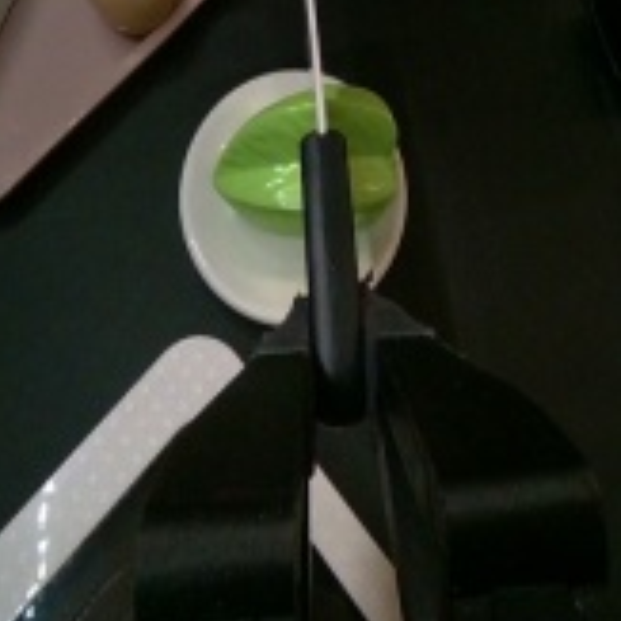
What distance separates the point at (554,516) from the camera (cm)?
7 centimetres
What's the distance between the point at (47,466) and the point at (177,43) (cm)?
16 centimetres
Any idea how far the point at (260,249) is from the point at (28,394) (cm)?
10 centimetres
